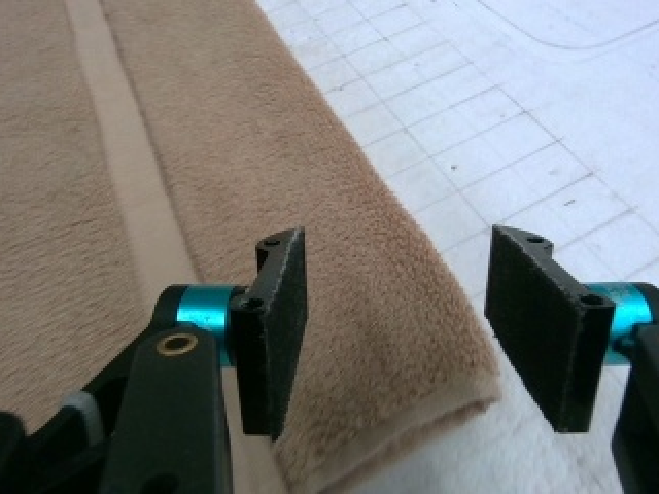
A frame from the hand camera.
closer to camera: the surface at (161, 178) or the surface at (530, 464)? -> surface at (530, 464)
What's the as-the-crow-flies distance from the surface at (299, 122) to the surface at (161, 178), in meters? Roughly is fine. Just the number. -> 0.06
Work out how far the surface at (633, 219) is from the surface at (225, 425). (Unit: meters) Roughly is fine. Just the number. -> 0.16
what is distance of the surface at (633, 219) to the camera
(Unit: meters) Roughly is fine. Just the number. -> 0.15
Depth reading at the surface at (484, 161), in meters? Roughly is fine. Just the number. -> 0.17
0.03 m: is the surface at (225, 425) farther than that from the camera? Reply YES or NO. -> YES
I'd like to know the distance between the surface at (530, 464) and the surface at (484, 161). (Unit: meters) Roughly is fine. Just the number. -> 0.11
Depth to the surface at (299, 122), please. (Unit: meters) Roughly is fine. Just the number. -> 0.19
